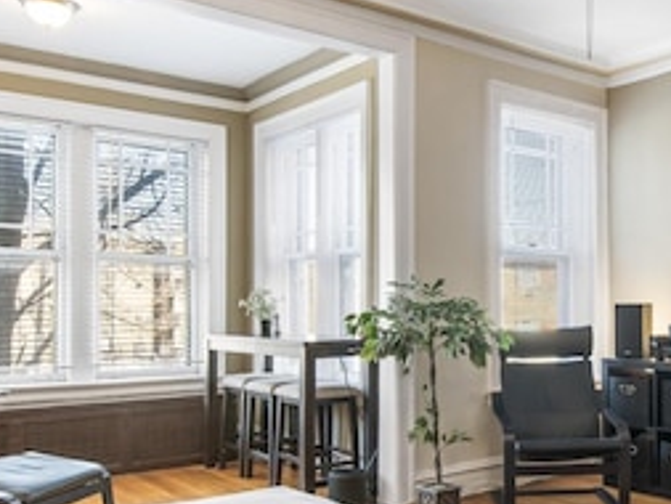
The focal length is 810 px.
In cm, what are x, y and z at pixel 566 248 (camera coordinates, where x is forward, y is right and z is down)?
(519, 153, -3)

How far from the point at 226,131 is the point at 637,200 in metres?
3.02

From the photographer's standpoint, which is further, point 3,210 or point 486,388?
point 3,210

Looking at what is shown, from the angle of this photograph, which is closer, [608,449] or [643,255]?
[608,449]

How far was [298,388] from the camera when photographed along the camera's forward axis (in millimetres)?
4697

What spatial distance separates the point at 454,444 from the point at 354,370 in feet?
2.77

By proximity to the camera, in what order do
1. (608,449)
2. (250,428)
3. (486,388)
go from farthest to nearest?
(250,428), (486,388), (608,449)

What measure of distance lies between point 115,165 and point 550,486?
11.8 ft

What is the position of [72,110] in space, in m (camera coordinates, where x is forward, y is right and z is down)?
(5.79, -1.61, -0.89)

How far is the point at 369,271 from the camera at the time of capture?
4866mm

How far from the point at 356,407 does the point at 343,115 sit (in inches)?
72.3

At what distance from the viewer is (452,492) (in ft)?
13.5

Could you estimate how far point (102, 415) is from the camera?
5539 mm

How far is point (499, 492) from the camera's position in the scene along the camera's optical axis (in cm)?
455

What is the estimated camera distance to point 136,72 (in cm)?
601

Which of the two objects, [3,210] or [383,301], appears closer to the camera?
[383,301]

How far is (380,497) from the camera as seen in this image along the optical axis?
4.44m

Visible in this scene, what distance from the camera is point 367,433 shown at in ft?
15.3

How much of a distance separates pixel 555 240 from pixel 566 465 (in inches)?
65.3

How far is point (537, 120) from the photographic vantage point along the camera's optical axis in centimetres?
509

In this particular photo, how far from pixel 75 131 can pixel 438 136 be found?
8.31ft

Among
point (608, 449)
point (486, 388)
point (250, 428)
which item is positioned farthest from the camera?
point (250, 428)

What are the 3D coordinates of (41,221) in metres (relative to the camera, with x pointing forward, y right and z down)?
(5.75, -1.80, -0.17)
